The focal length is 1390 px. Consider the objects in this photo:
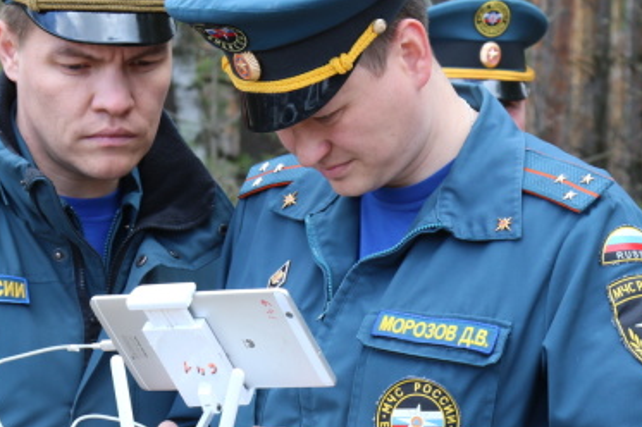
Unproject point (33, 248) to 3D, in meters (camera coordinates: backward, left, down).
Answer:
(-2.63, 0.55, 0.07)

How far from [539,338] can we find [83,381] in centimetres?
87

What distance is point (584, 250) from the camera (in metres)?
2.18

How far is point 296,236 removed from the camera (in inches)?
97.7

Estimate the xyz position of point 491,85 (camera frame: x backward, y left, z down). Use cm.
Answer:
(-542, -65, -49)

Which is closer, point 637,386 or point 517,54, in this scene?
point 637,386

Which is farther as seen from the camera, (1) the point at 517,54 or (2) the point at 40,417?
(1) the point at 517,54

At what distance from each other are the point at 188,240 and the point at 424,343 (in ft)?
2.48

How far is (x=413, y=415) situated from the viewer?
217cm

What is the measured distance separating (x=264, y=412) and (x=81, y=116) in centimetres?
69

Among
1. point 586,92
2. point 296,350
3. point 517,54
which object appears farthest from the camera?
point 586,92

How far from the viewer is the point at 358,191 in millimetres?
2265

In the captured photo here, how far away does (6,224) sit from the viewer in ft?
8.62

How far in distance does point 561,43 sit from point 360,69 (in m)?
6.99

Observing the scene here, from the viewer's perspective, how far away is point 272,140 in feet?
29.4

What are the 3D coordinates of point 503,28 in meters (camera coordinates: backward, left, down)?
(-5.50, -0.70, -0.71)

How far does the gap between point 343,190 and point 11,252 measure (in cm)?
71

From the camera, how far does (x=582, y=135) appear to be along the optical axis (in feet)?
36.4

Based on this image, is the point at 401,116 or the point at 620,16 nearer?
the point at 401,116

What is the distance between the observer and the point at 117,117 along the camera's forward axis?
8.60ft

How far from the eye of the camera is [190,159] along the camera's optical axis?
2856 millimetres

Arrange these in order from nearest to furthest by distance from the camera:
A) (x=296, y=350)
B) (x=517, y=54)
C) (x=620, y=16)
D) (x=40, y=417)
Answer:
(x=296, y=350)
(x=40, y=417)
(x=517, y=54)
(x=620, y=16)

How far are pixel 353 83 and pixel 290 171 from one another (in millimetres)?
483
